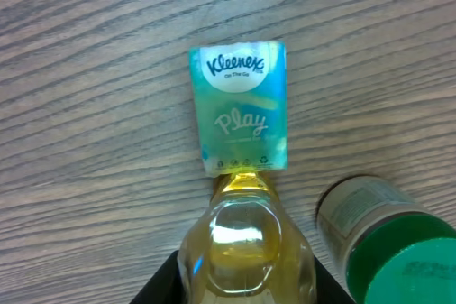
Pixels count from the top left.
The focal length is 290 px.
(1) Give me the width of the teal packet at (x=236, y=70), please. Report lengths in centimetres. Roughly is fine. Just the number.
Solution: 5
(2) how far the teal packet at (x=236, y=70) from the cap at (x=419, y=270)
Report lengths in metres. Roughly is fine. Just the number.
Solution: 0.13
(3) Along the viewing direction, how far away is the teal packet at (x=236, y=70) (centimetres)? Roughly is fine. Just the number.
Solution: 16
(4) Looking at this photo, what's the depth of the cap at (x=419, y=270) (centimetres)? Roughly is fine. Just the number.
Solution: 14
